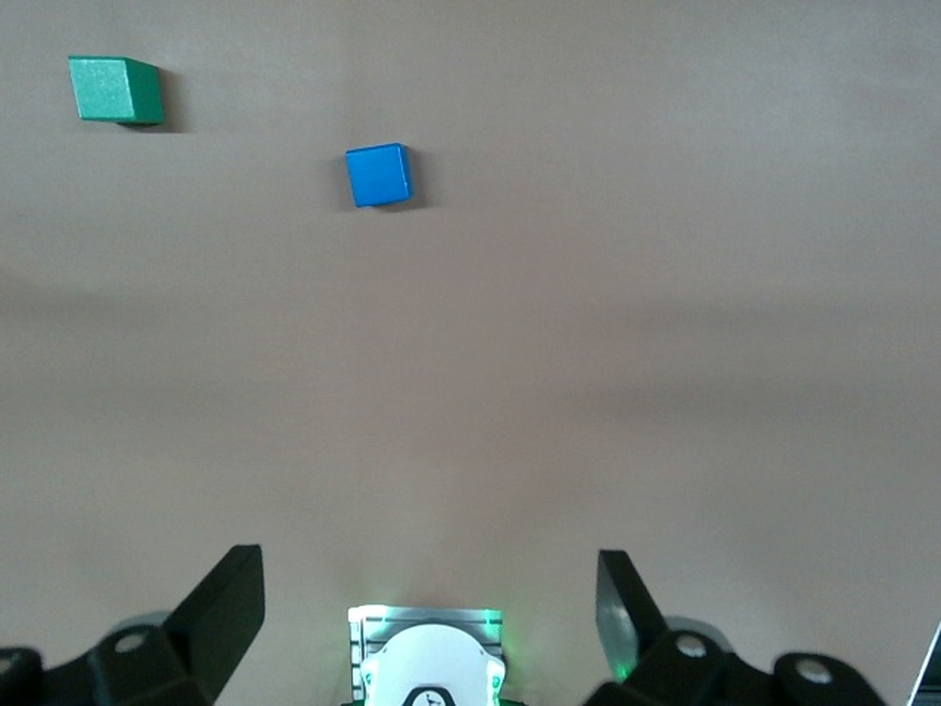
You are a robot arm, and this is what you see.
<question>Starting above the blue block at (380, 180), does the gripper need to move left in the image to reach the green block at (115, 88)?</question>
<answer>yes</answer>
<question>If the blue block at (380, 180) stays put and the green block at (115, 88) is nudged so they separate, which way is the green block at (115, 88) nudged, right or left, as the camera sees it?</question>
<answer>left</answer>
